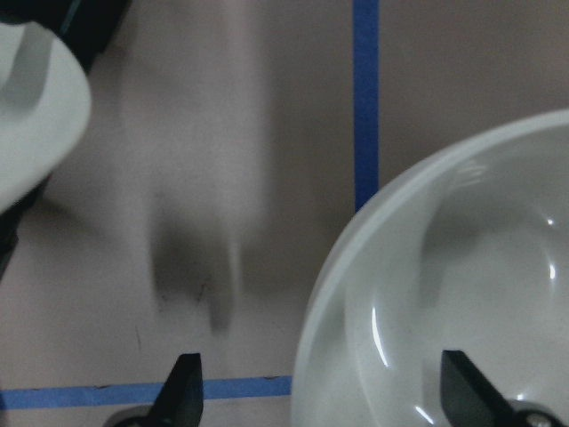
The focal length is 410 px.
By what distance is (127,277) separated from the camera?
17.3 cm

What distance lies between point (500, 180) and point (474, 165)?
15 mm

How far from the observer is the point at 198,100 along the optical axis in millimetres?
160

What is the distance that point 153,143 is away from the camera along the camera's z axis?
0.534ft

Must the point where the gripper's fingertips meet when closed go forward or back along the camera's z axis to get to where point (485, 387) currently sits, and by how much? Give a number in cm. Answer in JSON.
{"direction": "back", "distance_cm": 4.1}

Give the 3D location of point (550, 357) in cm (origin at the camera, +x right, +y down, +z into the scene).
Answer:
(12.0, 6.5, 18.7)

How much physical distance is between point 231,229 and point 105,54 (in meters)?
0.082

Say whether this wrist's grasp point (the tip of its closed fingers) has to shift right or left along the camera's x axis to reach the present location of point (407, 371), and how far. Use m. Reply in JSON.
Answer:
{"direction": "right", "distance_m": 0.040}

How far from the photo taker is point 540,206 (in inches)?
6.91

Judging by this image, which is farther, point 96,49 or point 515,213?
point 515,213

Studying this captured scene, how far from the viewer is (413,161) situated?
0.169 metres

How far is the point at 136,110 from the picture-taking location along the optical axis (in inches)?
6.30

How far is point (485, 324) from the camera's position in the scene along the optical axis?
183mm

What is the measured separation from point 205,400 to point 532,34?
0.206m

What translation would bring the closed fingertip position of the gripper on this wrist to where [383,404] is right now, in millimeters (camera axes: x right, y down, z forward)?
(28, 22, 12)

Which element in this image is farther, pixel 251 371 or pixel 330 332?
pixel 251 371

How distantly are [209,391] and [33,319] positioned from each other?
0.082 meters

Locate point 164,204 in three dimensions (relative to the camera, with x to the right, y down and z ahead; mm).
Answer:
(-50, -5, 168)

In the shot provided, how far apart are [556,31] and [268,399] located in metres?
0.196

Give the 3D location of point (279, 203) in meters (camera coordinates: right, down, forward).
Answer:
(-0.003, -0.005, 0.170)

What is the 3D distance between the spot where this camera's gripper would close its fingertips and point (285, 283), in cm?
3.5

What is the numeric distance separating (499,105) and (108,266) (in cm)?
17.3

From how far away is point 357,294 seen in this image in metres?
0.169

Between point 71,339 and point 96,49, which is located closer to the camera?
point 96,49

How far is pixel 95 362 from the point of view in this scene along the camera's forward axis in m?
0.180
